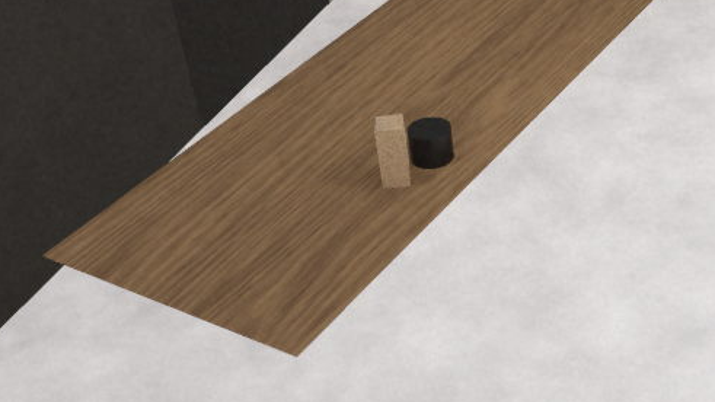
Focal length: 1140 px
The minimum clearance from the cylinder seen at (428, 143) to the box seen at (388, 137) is 0.3 inches.
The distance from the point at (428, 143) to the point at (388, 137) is 1.6 inches.
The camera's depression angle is 34 deg.
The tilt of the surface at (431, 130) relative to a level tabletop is 1 deg.
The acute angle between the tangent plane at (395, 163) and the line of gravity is 0 deg.
